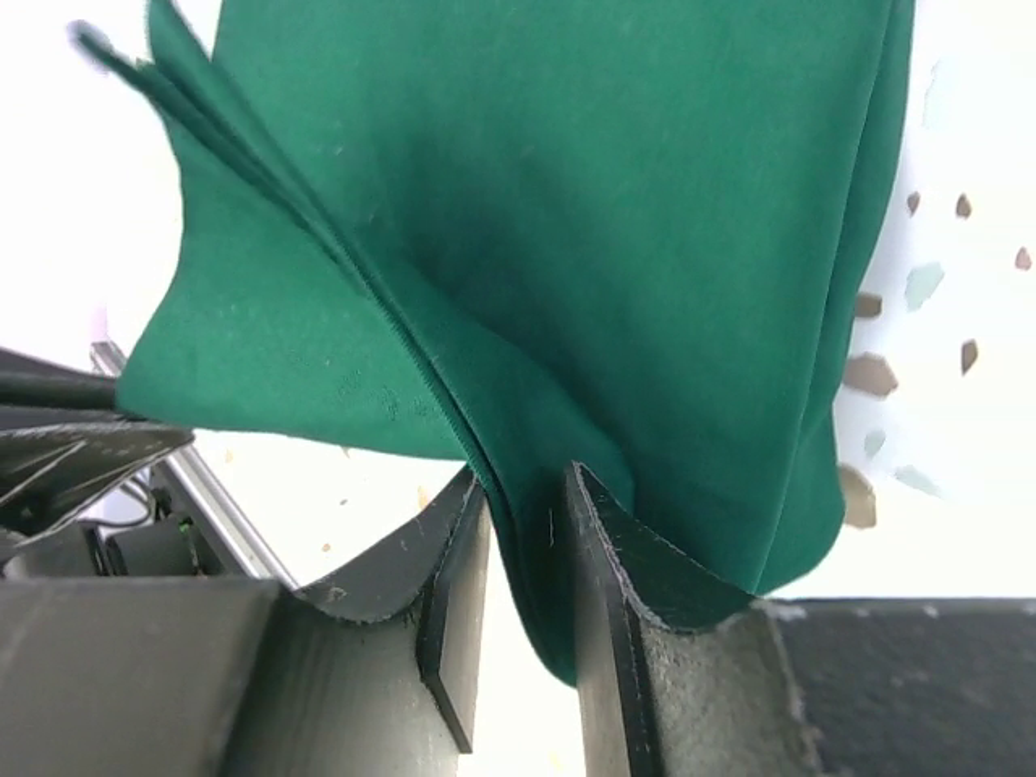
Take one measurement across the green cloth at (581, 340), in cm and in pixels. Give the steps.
Actual span: about 22.6 cm
Edges: (141, 340), (847, 340)
Span in pixels = 847 - 141 = 706 px
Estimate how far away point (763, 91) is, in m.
0.15
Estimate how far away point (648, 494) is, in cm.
17.0
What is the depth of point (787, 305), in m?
0.15
